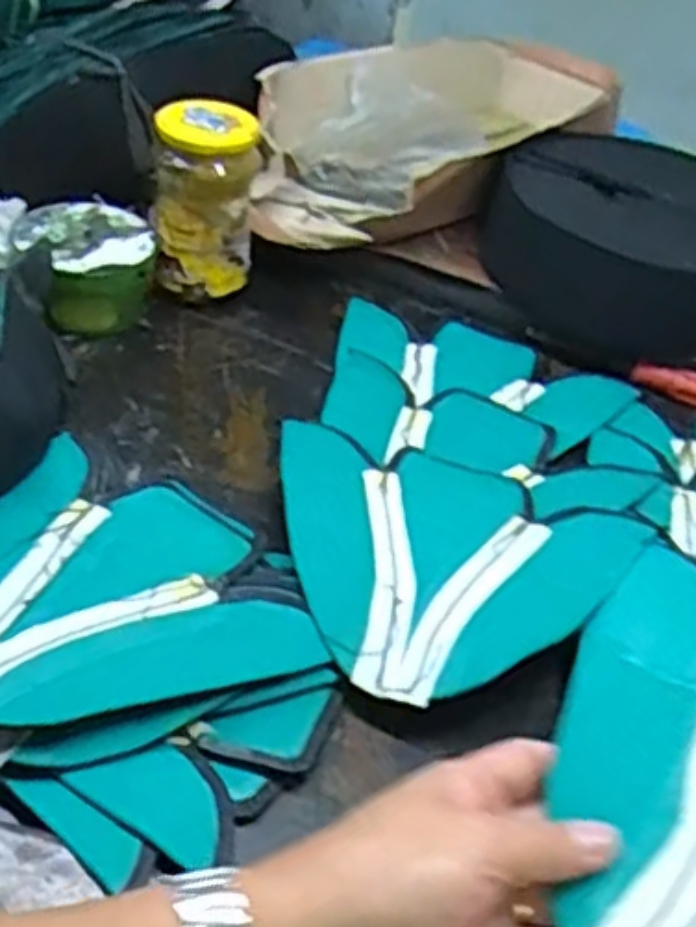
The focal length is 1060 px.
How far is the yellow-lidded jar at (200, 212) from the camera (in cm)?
76.5
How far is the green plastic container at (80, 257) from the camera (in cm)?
78.1
